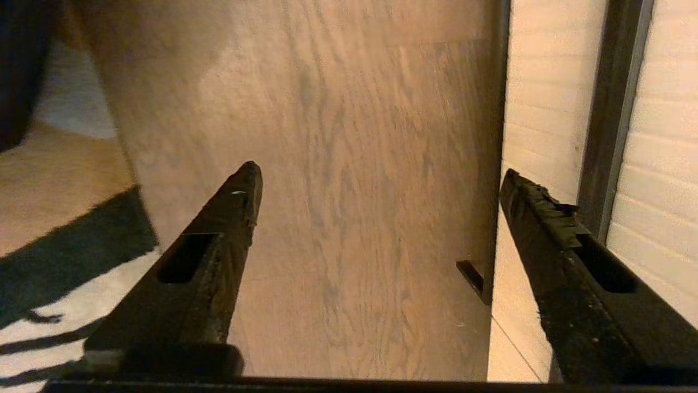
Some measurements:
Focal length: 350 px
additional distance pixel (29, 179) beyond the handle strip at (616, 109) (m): 0.21
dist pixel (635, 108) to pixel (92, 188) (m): 0.56
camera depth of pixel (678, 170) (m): 0.20
